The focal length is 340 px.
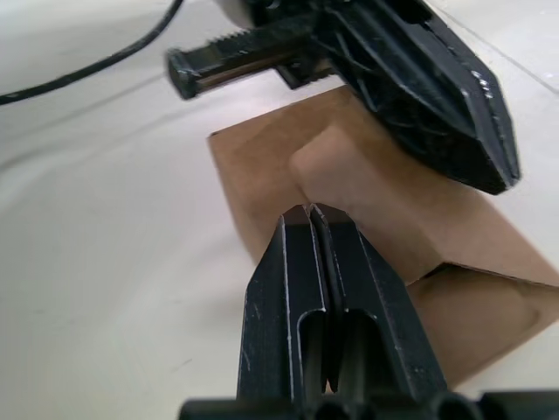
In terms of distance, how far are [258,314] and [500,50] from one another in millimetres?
314

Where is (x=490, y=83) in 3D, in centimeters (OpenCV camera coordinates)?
(5.7, -3.3, 9.1)

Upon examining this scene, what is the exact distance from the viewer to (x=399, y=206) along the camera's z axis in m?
0.096

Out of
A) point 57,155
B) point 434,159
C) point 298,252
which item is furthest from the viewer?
point 57,155

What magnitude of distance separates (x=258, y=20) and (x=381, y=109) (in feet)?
0.186

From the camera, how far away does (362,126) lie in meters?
0.112

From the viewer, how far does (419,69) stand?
91 mm

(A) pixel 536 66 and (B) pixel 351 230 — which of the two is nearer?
(B) pixel 351 230

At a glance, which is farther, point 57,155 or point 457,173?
point 57,155

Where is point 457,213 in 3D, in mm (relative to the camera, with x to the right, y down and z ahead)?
(51, 2, 97)

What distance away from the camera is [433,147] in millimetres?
95

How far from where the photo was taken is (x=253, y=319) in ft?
0.200

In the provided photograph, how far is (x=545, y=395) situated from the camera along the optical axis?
0.163 feet

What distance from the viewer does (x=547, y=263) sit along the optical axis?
94 mm

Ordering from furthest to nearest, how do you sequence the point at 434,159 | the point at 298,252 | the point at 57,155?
the point at 57,155 → the point at 434,159 → the point at 298,252

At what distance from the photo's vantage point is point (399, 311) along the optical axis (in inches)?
2.39

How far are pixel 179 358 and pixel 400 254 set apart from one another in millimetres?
109

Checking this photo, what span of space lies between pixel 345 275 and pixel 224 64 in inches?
3.05

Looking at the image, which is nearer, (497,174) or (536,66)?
(497,174)

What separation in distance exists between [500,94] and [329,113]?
0.053 meters

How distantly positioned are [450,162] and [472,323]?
0.142 feet

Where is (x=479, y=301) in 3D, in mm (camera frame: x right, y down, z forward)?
(54, 26, 91)

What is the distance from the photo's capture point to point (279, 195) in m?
0.113
